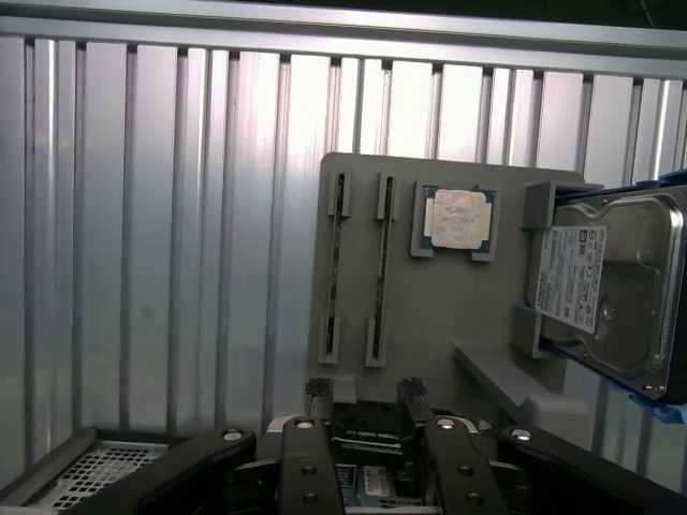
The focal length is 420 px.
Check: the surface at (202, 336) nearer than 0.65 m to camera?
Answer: Yes
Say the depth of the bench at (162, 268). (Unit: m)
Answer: The estimated depth of the bench at (162, 268) from the camera is 0.340 m.
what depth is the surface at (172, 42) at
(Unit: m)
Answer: Looking through the camera, the surface at (172, 42) is about 0.327 m away.
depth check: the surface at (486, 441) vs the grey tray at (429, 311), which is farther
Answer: Between the surface at (486, 441) and the grey tray at (429, 311), the more distant from the lens is the grey tray at (429, 311).
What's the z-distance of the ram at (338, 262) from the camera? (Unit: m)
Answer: The camera is separated from the ram at (338, 262) by 0.332 m.
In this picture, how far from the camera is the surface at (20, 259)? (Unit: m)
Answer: The image puts the surface at (20, 259) at a depth of 0.339 m.
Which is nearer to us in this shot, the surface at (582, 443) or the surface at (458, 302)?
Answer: In the depth comparison of the surface at (582, 443) and the surface at (458, 302), the closer one is the surface at (582, 443).
